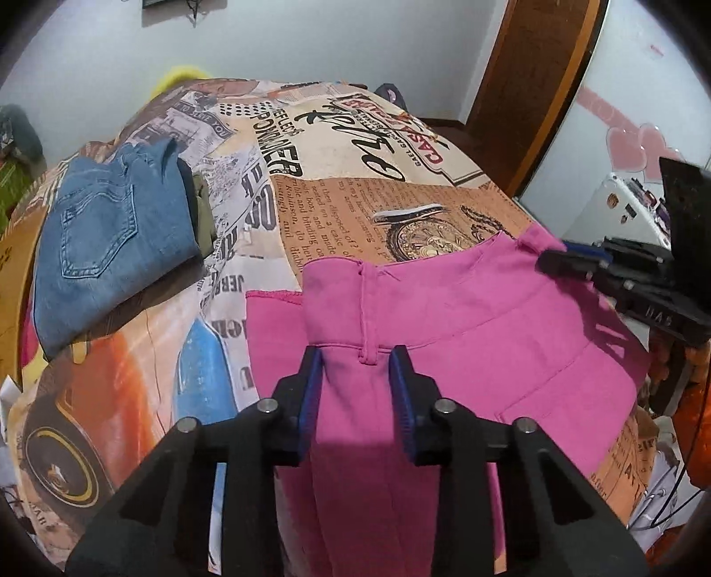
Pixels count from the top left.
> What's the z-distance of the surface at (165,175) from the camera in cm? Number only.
24.4
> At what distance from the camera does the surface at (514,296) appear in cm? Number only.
16.9
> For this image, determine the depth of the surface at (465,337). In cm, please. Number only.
14.5
